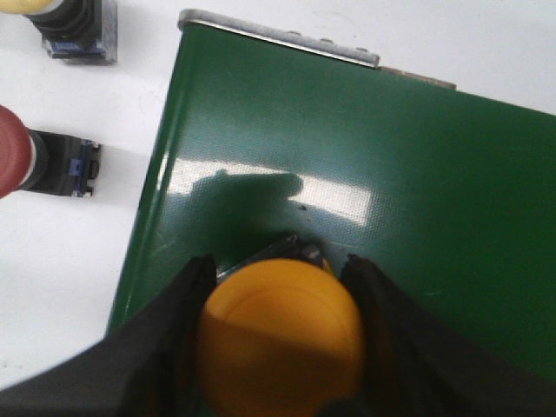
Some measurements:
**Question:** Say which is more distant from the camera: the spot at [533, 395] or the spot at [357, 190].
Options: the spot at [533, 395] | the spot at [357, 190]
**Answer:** the spot at [357, 190]

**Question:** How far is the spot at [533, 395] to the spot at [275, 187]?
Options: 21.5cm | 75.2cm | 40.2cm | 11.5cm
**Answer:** 11.5cm

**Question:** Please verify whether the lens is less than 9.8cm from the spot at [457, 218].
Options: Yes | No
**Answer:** No

